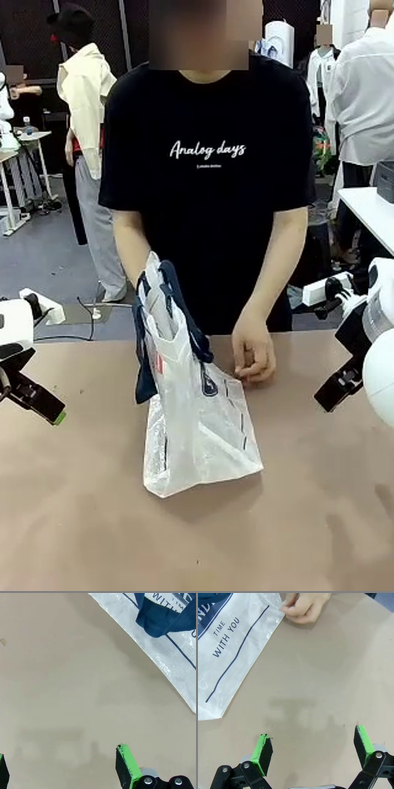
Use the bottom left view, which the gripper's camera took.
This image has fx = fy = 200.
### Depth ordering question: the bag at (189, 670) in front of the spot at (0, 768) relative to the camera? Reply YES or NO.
NO.

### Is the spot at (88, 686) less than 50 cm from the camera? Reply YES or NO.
YES.

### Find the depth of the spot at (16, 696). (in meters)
0.248

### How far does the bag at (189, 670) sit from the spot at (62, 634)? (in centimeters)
18.0

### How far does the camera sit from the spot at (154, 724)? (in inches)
10.0

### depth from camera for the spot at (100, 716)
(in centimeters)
25.1

